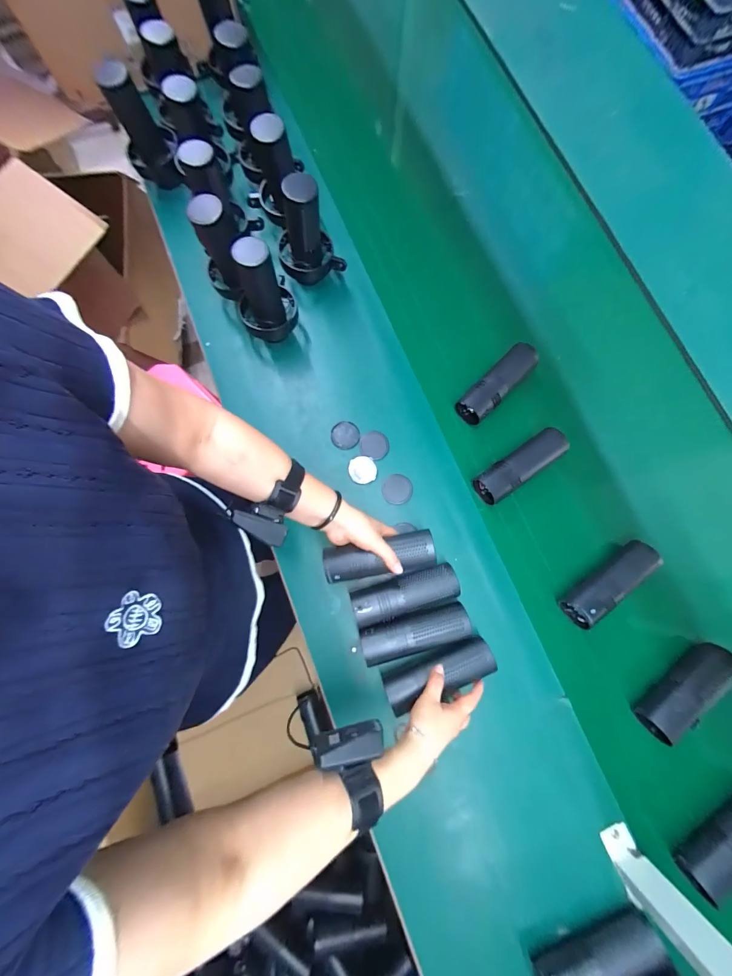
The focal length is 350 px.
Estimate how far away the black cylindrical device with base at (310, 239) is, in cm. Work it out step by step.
Opposite edges: (284, 178), (320, 280)
Actual size ~ 18.3 cm
Size in pixels = sqrt((320 - 284)**2 + (280 - 178)**2) = 108 px
Depth = focal length * actual size / size in pixels = 350 * 18.3 / 108 = 59.3 cm
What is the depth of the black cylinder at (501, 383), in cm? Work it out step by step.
Opposite edges: (533, 347), (462, 419)
Actual size ~ 17.6 cm
Size in pixels = sqrt((533 - 462)**2 + (419 - 347)**2) = 101 px
Depth = focal length * actual size / size in pixels = 350 * 17.6 / 101 = 61.0 cm
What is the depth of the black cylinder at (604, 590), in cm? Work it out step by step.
Opposite edges: (569, 619), (653, 548)
Actual size ~ 17.5 cm
Size in pixels = sqrt((653 - 569)**2 + (619 - 548)**2) = 110 px
Depth = focal length * actual size / size in pixels = 350 * 17.5 / 110 = 55.7 cm
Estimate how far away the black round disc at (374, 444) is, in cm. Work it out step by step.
Opposite edges: (375, 431), (375, 461)
Actual size ~ 5.2 cm
Size in pixels = 461 - 431 = 30 px
Depth = focal length * actual size / size in pixels = 350 * 5.2 / 30 = 60.7 cm
